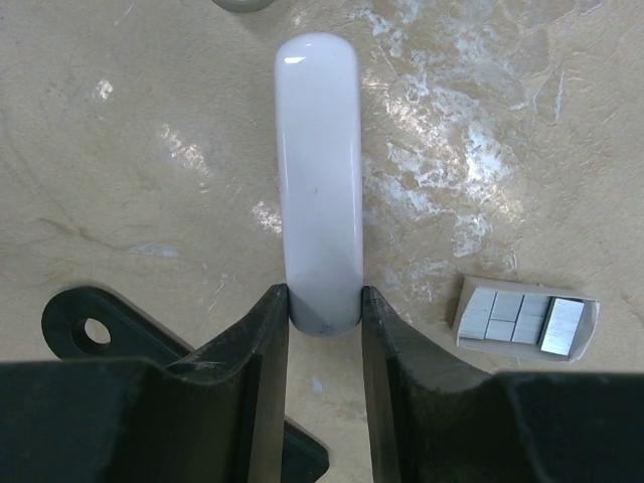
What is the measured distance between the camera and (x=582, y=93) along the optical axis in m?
0.16

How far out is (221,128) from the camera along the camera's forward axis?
0.538ft

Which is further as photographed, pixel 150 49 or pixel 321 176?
pixel 150 49

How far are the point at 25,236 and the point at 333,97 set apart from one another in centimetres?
15.7

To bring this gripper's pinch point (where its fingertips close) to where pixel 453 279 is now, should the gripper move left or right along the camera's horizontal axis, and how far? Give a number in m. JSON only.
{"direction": "right", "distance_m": 0.058}

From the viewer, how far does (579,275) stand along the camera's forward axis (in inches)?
7.07

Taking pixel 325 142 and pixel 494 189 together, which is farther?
pixel 494 189

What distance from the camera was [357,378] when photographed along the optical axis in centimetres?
19.7

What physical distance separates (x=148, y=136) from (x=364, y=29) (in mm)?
98

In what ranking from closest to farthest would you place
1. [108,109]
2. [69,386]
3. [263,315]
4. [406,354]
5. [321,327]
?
[69,386] → [406,354] → [263,315] → [321,327] → [108,109]

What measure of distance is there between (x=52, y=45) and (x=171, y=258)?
9.6cm

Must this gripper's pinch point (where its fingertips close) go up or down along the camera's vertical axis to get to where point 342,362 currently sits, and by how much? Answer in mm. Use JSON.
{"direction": "down", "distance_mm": 38}

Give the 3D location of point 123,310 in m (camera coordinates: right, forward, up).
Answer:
(-0.096, 0.183, -0.029)

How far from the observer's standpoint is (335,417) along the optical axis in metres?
0.20

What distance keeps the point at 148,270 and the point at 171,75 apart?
0.09 metres

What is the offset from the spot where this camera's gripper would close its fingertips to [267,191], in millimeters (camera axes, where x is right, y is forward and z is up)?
(-26, 22, 42)

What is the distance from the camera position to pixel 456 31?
0.500 ft

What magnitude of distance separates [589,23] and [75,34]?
200mm

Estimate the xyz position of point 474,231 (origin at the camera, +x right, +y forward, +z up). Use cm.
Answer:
(6.4, 17.5, 0.7)

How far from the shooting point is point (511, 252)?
0.18m

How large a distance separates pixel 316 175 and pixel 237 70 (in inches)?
2.63

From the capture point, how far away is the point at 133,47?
156mm

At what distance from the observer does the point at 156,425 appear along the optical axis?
40 millimetres

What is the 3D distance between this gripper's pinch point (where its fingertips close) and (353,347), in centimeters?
5.4

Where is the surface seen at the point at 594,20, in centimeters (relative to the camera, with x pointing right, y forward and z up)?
(10.2, 15.1, 8.7)

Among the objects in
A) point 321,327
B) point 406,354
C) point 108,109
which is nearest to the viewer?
point 406,354

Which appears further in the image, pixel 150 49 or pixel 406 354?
pixel 150 49
